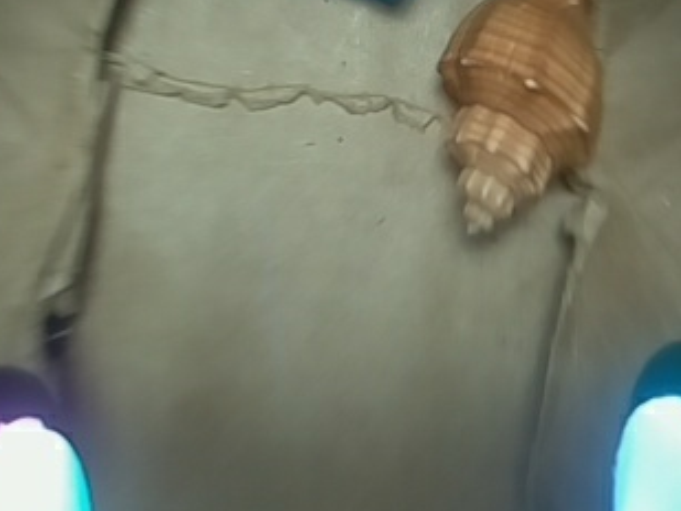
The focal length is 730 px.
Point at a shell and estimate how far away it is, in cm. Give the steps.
Pixel: (519, 67)
Edges: (449, 45), (596, 50)
Span in the image = √((596 - 449)² + (50 - 45)²) = 147 px
Actual span ≈ 2.9 cm
Distance = focal length × actual span / span in the image = 730 × 2.9 / 147 = 14.4 cm
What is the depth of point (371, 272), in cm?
16.4
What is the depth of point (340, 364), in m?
0.162
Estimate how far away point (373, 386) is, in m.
0.162
